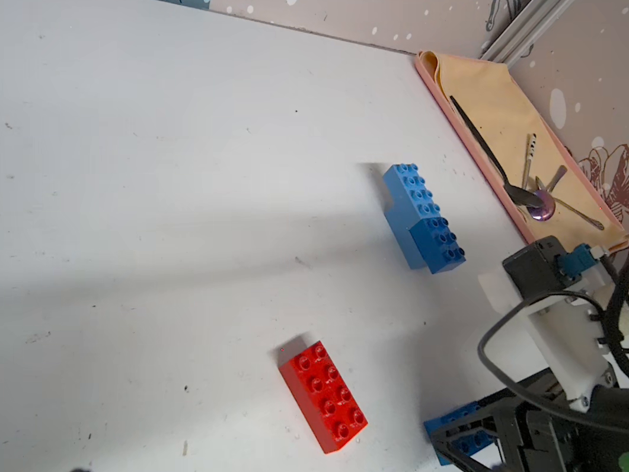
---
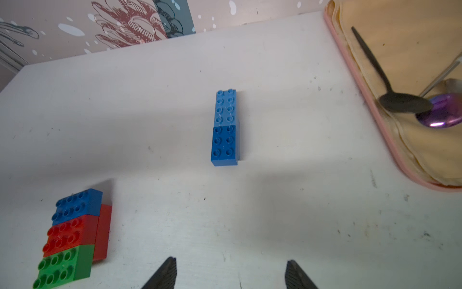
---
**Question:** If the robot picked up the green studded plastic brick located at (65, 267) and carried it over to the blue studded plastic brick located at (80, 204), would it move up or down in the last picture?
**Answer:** Up.

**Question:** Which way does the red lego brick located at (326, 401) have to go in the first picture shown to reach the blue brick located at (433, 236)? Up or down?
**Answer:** Up.

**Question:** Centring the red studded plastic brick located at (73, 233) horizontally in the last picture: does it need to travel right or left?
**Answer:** Right.

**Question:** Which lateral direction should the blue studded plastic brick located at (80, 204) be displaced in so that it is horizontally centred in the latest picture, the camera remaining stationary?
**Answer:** Right.

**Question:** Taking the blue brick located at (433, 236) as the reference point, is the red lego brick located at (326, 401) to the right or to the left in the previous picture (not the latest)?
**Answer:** Left.

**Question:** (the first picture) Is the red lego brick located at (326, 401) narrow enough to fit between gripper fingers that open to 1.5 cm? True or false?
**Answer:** False.

